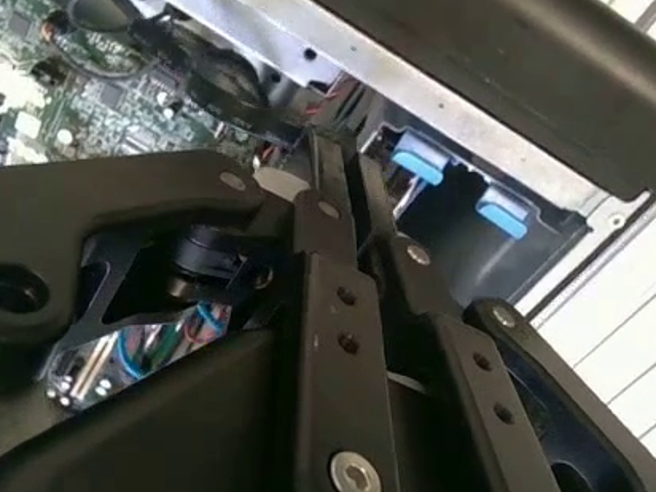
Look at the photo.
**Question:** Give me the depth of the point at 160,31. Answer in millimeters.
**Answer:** 315 millimeters

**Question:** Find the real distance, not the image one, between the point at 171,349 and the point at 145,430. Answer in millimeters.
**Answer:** 307 millimeters

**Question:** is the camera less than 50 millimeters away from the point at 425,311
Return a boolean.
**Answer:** False

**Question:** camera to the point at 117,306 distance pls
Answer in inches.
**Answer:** 4 inches

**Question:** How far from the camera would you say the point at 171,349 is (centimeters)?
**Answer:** 37 centimeters

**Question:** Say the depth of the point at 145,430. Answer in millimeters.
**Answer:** 69 millimeters

